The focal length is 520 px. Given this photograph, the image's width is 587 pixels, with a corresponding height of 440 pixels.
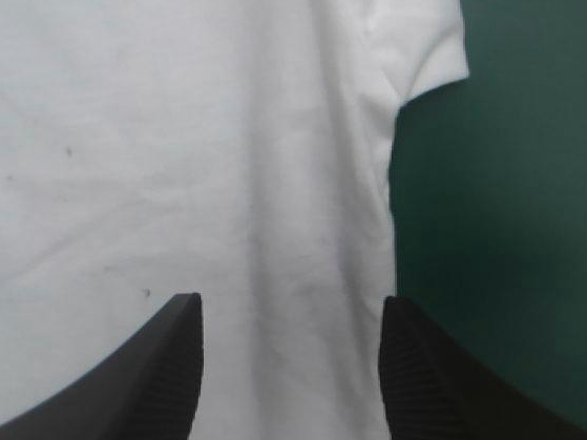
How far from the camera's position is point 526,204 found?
144mm

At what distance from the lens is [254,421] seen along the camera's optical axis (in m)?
0.18

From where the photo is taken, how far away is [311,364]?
164mm

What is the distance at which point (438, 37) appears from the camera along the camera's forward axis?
13.8 cm

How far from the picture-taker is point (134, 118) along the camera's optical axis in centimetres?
16.2

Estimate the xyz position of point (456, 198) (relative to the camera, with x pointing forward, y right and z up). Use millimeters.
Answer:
(148, 46, 6)

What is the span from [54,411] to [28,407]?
0.448 feet

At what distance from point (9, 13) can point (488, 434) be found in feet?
0.58

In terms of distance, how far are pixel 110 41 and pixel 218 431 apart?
133 mm

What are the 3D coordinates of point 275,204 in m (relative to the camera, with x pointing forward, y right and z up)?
(0.154, -0.005, 0.005)

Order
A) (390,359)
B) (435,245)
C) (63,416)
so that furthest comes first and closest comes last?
1. (435,245)
2. (390,359)
3. (63,416)

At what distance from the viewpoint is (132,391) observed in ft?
0.26

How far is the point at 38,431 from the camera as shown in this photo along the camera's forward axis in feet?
0.22

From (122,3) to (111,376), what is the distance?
0.12 meters

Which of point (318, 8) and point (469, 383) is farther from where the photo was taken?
point (318, 8)

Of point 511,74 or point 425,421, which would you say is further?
point 511,74

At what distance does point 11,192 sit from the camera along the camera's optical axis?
0.17 metres

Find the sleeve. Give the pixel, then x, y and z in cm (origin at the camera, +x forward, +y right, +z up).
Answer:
[422, 41], at (13.8, 3.5, 4.8)
